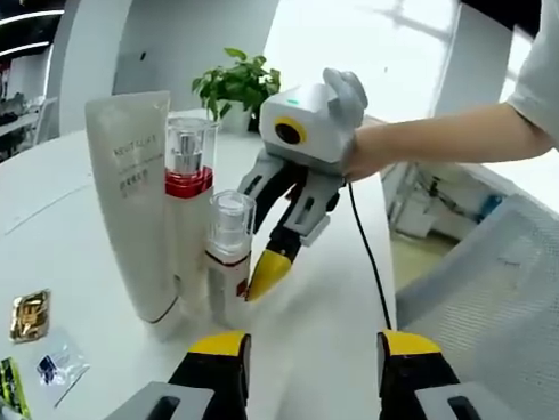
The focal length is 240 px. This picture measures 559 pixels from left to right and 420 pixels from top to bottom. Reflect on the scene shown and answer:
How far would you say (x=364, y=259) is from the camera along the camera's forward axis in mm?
331

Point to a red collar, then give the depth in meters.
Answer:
[188,184], 0.156 meters

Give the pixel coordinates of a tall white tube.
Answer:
(130, 195)

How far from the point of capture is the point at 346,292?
10.50 inches

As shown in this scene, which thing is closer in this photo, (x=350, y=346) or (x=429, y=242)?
(x=350, y=346)

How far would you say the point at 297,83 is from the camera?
217.1cm

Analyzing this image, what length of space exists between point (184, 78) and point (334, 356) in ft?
9.929

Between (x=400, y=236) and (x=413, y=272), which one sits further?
(x=400, y=236)

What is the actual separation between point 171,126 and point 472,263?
0.998 ft

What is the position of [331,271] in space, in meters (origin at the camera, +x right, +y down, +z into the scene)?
(0.066, 0.079, 0.300)

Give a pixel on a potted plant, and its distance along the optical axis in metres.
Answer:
(237,85), 0.795 metres

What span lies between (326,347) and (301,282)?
0.294ft

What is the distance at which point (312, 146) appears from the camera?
0.183 metres

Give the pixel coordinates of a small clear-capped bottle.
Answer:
[227, 258]

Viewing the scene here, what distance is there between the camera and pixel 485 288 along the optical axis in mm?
166

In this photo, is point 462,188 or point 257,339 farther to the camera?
point 462,188

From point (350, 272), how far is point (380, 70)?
229.3cm

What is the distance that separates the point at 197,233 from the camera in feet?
0.584

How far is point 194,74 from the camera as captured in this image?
235.2cm

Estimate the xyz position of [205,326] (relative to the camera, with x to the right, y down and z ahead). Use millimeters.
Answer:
(-71, 105, 197)

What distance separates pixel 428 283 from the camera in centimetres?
24.4
